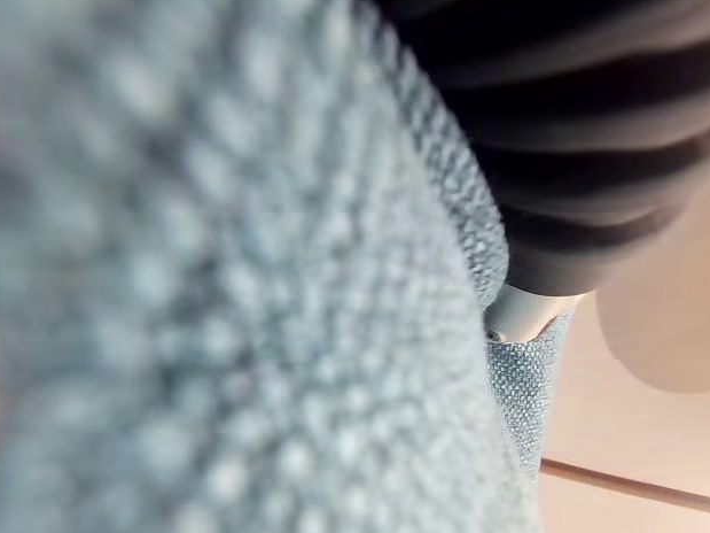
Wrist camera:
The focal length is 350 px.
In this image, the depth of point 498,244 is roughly seven centimetres.
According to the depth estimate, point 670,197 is six centimetres from the camera.
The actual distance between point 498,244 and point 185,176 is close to six centimetres.
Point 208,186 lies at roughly six centimetres from the camera.
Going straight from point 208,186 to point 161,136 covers one centimetre.
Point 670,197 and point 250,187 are eight centimetres apart.
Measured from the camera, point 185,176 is six centimetres away.
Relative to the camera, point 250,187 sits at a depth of seven centimetres.
